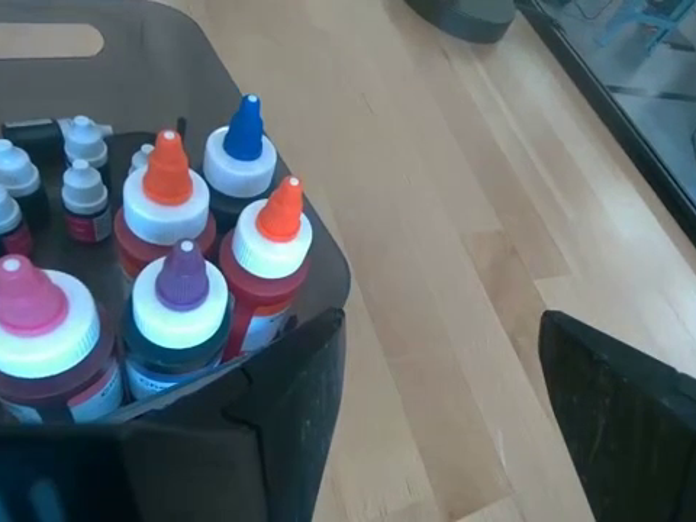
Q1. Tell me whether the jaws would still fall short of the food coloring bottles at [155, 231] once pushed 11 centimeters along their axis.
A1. no

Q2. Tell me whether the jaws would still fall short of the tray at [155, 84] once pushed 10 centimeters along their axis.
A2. yes

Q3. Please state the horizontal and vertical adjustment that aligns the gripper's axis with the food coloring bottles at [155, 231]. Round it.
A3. 9 centimeters to the left, then 1 centimeter up

